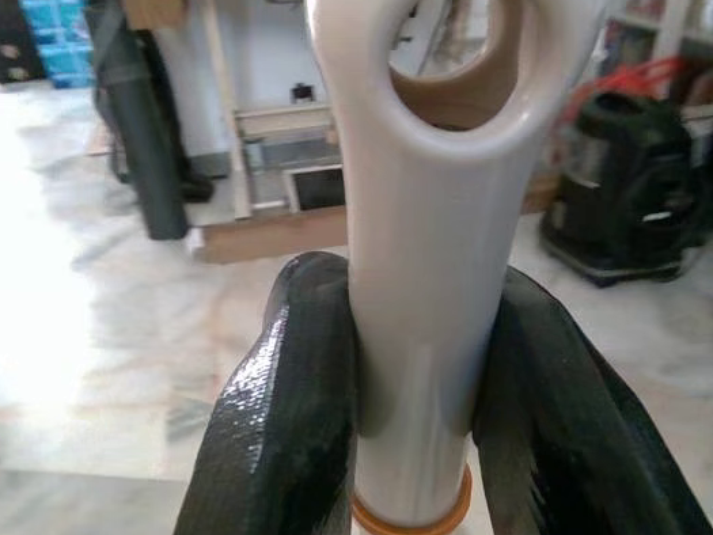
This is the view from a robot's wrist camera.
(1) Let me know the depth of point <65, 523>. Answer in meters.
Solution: ~0.894 meters.
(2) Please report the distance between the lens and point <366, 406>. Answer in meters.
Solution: ~0.083 meters.
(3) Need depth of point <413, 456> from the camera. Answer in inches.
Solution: ~3.4 inches.
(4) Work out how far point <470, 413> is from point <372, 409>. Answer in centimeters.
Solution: ~1.5 centimeters.
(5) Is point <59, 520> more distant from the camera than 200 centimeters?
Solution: No.
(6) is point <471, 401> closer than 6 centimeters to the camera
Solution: No.
